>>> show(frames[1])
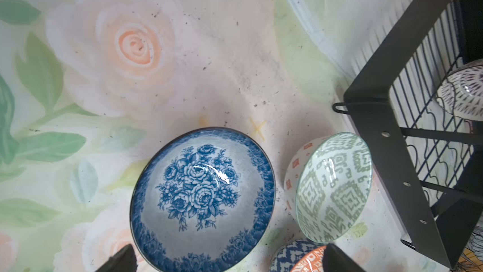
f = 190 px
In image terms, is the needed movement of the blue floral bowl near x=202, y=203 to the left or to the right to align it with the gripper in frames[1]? right
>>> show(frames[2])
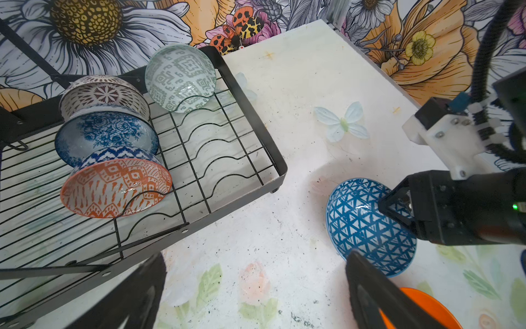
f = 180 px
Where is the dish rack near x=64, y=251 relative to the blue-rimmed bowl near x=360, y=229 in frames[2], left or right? left
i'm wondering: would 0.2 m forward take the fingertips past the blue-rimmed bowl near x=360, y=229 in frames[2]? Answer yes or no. Yes.
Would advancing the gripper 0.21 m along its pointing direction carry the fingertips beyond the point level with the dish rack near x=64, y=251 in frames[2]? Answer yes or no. Yes.
